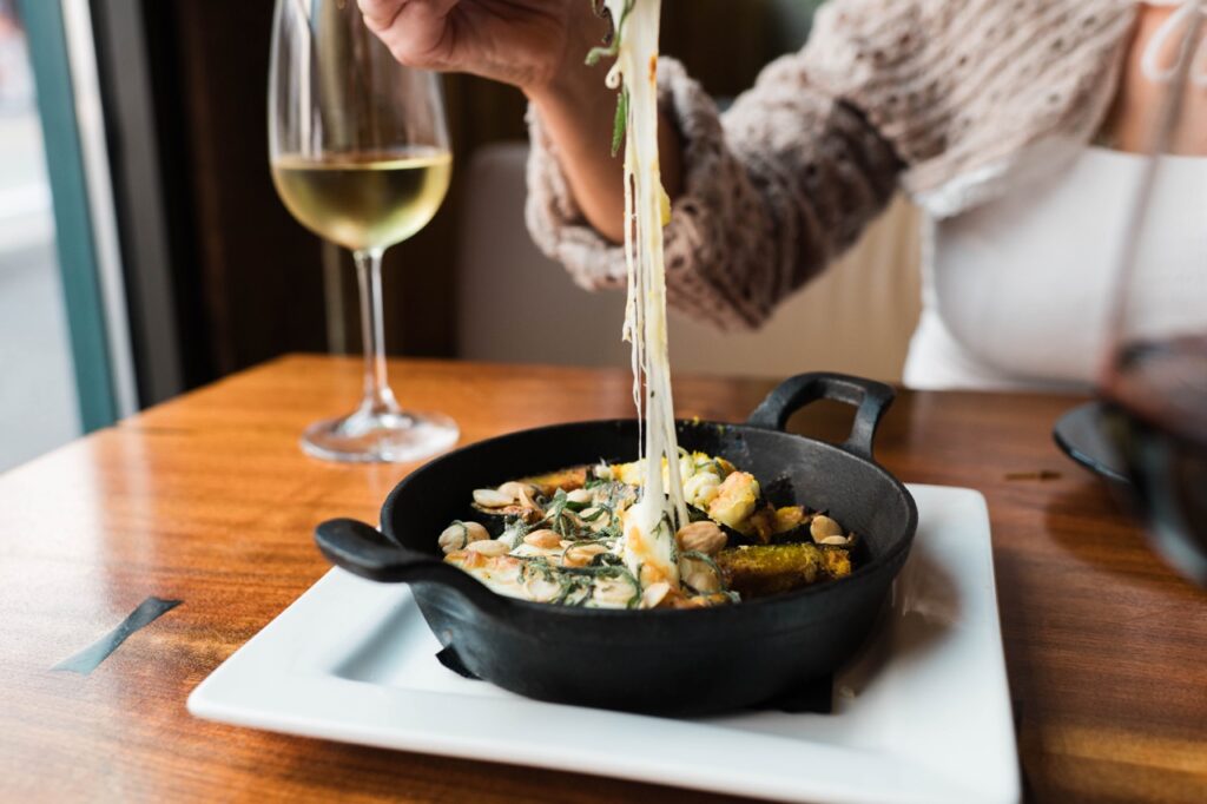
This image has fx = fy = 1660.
true distance the cast iron skillet at (x=653, y=640) to the white wine at (x=364, y=195) (centimetres):
36
viewer distance to the black pan rim (centimetres):
48
distance camera to the cast iron skillet (centimetres):
48
depth reading for the white wine (centimetres):
77
camera-to-glass stem distance (centimetres):
82
the surface at (x=796, y=249) z-depth (centimetres):
103
the surface at (x=1082, y=180) vs the surface at (x=19, y=512) farther:
surface at (x=1082, y=180)
